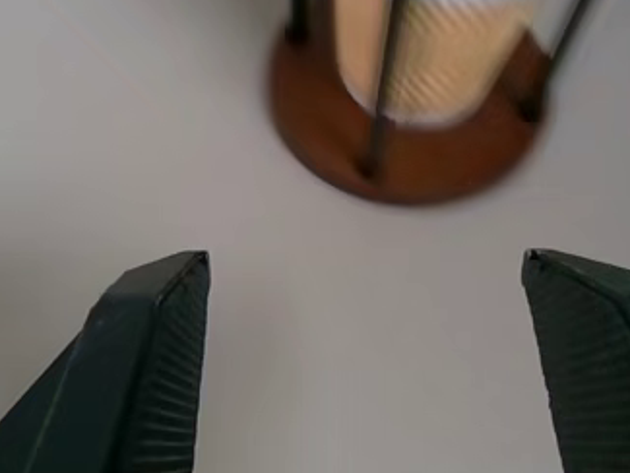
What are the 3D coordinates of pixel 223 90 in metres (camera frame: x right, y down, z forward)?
(-0.035, -0.056, 0.289)

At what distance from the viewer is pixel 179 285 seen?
83 mm

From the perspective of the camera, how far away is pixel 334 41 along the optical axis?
29.3 centimetres

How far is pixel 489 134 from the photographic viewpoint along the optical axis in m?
0.275

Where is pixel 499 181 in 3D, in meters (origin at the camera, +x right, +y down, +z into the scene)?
(0.065, -0.020, 0.275)

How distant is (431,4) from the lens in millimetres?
214

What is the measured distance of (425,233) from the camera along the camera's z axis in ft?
0.869

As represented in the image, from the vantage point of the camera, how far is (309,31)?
0.293 meters

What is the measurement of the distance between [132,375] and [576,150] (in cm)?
24.5

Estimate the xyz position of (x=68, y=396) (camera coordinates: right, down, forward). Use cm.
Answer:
(-2.2, 1.4, 6.7)

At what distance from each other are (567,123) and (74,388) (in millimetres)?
253

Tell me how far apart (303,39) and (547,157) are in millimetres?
101

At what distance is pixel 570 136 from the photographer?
284 mm

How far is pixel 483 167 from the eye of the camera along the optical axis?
10.66 inches

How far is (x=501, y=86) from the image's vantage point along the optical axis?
283 millimetres
